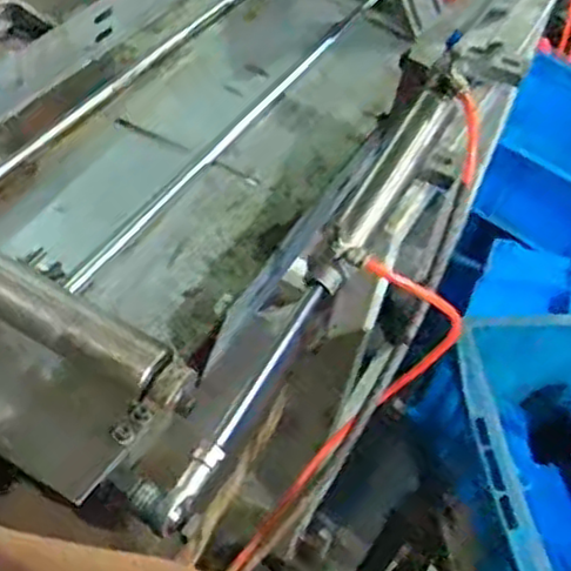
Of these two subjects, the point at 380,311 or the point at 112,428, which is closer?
the point at 112,428

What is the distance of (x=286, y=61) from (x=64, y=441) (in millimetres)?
541

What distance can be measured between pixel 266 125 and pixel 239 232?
0.145 m

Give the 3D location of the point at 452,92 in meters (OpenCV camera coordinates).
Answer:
(0.126, -0.147, 0.632)

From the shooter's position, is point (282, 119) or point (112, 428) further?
point (282, 119)

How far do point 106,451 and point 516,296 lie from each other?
3.132 feet

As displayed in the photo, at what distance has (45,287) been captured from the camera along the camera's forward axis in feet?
1.842

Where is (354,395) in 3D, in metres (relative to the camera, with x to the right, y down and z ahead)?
(0.076, 0.124, 0.910)

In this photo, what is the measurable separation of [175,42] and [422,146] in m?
0.365

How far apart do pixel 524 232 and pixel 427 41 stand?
0.721 metres

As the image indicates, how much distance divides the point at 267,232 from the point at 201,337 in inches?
5.58

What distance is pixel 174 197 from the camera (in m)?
0.696

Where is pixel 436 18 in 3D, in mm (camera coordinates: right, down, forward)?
(171, -306, 955)

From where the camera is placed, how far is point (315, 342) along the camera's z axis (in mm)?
886

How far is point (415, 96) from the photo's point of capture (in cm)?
65.7

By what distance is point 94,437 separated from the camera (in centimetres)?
48.4

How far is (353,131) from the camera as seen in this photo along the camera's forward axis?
0.799 meters

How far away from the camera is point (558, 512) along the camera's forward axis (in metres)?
0.696

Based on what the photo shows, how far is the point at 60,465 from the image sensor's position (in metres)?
0.467

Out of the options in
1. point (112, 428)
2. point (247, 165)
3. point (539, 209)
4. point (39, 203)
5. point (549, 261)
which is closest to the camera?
point (112, 428)

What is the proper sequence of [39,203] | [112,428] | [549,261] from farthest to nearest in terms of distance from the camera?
[549,261], [39,203], [112,428]

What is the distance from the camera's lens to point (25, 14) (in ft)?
8.398

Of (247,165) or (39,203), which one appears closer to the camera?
(39,203)
